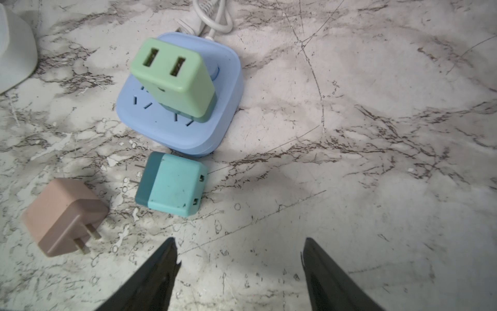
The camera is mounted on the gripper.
from the fingertips, is the blue cube socket under 22 centimetres away
Answer yes or no.
yes
Need the left-right offset of the pink plug at column 64, row 215 wrt the fingertips. Measure in centimetres.
left by 14 centimetres
how far left right up down to get on the green plug at column 172, row 78
Measure in centimetres.
left by 4 centimetres / up by 8 centimetres
Tell me the end-effector-frame translation to the teal plug at column 172, row 184. Measure in centimetres.
left by 5 centimetres / up by 0 centimetres / forward by 5 centimetres
What is the projected distance from the fingertips to the pink plug at column 64, row 215 along the approach direction, in centimetres?
4 centimetres
